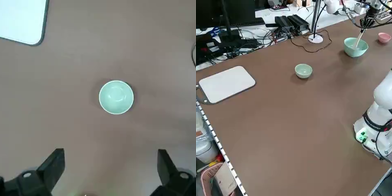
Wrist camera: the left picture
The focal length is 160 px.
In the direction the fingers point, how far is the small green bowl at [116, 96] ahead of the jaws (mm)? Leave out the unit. 448
